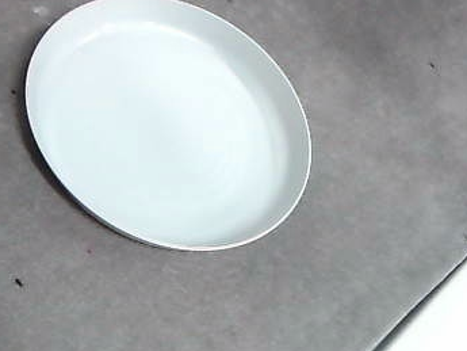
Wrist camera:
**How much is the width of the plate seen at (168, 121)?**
roughly 188 millimetres

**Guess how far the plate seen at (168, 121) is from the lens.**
roughly 399 millimetres

